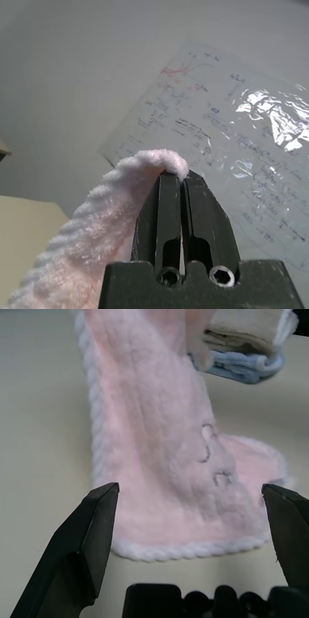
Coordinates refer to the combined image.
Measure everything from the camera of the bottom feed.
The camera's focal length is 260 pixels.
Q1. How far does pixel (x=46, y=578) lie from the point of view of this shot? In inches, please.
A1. The depth is 2.6 in.

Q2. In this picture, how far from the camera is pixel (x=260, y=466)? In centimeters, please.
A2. The camera is 21.7 cm from pixel (x=260, y=466).

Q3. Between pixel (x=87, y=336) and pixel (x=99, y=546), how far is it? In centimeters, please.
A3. Roughly 13.6 cm.

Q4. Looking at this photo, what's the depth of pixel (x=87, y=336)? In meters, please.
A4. Depth: 0.166 m.

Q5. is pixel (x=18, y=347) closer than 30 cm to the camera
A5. Nope

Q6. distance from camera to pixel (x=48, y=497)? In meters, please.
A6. Estimated at 0.205 m.

